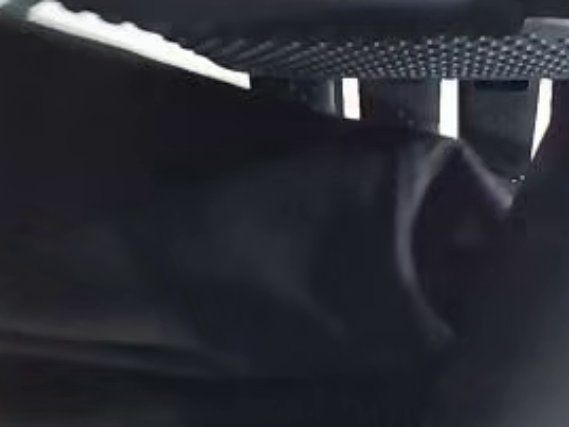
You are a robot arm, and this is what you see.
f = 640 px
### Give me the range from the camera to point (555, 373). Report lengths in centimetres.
about 5.8 cm

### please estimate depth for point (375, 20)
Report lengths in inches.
about 2.6 in

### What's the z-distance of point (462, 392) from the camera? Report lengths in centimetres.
about 7.0 cm

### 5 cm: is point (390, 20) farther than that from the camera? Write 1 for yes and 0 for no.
1

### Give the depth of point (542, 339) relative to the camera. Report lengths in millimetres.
about 58 mm

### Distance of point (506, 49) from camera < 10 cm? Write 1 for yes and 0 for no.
1

